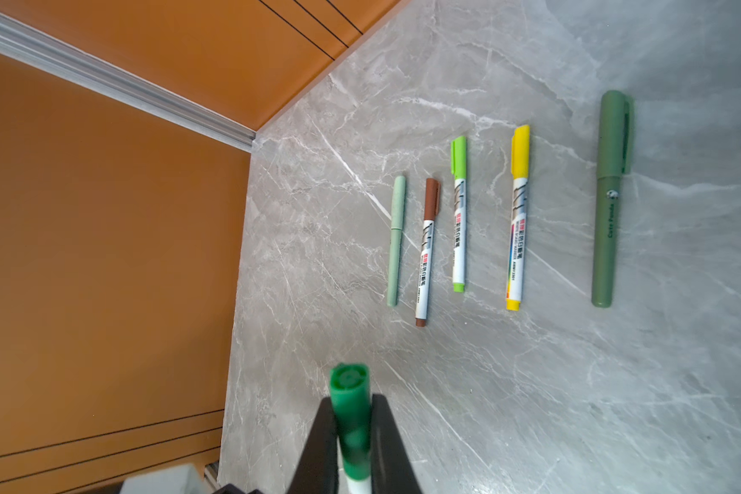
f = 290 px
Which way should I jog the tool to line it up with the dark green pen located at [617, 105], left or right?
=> right
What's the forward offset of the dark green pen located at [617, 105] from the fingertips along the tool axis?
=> about 15.3 cm
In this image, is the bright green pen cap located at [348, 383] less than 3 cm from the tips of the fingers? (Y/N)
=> Y
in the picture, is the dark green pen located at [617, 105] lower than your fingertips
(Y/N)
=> N
